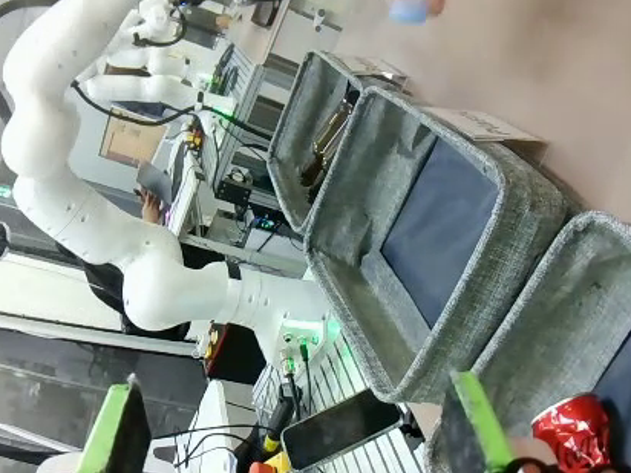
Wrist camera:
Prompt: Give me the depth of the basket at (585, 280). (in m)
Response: 0.350

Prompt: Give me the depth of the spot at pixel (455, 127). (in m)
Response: 0.467

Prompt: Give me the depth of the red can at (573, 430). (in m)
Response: 0.312

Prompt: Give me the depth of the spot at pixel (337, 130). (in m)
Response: 0.896

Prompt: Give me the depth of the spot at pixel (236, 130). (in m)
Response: 2.287

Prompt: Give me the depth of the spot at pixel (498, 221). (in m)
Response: 0.380

